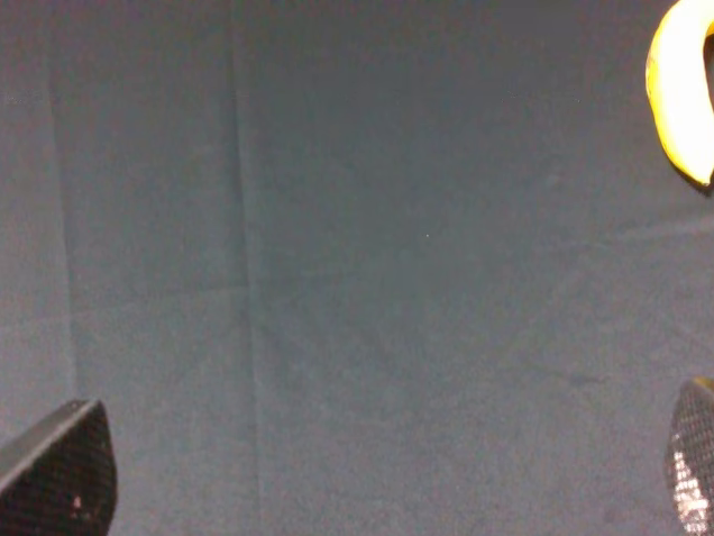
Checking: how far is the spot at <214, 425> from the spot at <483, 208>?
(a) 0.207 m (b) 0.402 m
(a)

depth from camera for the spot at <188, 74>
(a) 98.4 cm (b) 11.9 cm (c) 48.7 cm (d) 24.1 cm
(c)

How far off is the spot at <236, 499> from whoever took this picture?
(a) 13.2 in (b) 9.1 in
(a)

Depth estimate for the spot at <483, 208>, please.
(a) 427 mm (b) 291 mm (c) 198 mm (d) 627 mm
(a)

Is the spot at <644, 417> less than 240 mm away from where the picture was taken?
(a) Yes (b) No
(b)

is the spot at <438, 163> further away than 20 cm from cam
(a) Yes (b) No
(a)

